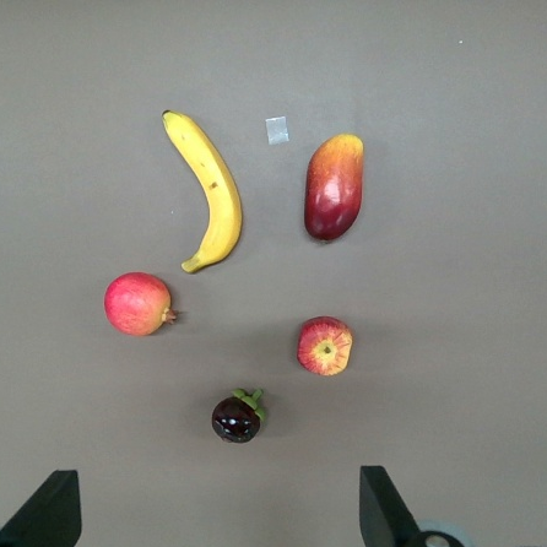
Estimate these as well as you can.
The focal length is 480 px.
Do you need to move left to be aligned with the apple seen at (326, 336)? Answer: no
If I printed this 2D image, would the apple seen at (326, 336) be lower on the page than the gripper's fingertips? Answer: no
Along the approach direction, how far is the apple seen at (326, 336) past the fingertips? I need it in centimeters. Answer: about 38.3 centimeters
